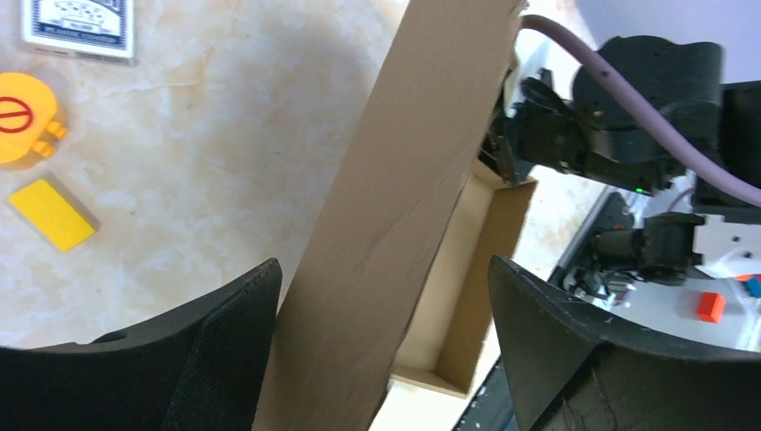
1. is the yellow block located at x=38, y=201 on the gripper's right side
no
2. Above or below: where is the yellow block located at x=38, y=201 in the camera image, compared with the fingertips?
above
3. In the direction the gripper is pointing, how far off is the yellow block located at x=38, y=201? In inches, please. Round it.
4
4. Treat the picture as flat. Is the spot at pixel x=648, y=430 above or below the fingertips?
below
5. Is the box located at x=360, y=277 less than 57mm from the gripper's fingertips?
yes
